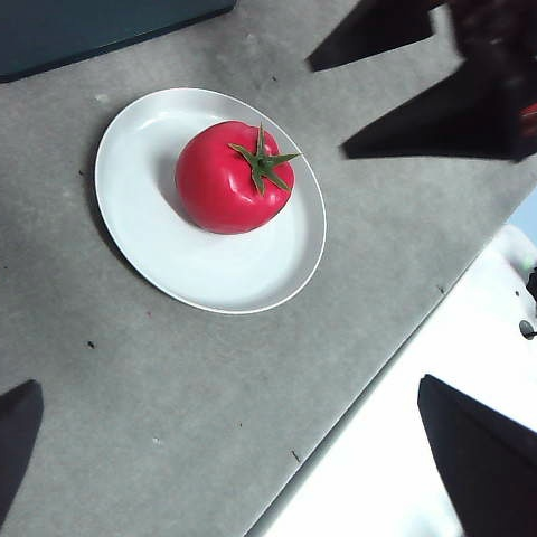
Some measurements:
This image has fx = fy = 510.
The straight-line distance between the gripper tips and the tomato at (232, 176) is 231 millimetres.
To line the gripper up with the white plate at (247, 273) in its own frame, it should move 11 millimetres right and 68 millimetres down.
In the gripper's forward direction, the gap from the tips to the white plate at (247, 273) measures 256 millimetres.
